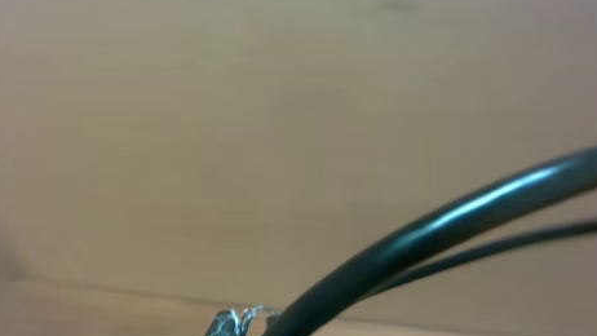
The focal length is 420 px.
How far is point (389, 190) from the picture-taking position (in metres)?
0.568

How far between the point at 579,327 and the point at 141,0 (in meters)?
0.749

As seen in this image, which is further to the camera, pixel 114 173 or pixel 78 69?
pixel 114 173

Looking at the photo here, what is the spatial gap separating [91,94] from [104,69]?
0.051 m

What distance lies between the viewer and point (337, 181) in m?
0.575

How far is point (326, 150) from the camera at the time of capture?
551 mm

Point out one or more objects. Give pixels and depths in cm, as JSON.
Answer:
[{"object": "blurred backdrop", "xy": [238, 105], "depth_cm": 53.6}]

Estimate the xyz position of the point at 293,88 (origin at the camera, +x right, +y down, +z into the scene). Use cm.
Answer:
(-0.7, -9.5, 50.8)

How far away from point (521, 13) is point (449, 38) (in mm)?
64

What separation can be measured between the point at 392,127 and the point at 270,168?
0.568ft

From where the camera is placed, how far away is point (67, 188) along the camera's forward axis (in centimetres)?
69.5

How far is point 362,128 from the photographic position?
52.2cm

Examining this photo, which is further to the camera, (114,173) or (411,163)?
(114,173)

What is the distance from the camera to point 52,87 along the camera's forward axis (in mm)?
575

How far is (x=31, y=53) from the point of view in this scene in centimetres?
54.9

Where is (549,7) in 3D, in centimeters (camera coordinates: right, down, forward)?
(22.9, -14.7, 41.0)

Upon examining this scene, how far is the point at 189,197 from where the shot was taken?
64.8 cm

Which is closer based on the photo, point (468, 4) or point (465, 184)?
point (468, 4)
